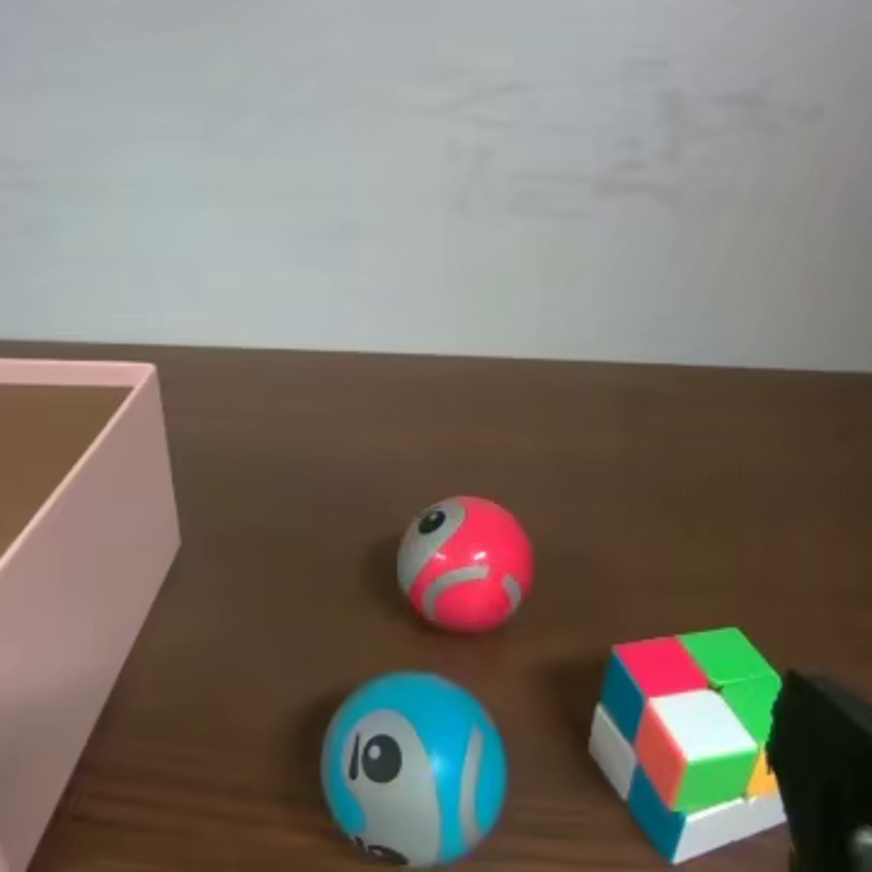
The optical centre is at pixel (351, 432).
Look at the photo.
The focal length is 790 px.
Quick one: the blue ball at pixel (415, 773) relative to the gripper fingertips, in metres, axes x forward, y left, z up?
0.137, -0.019, -0.066
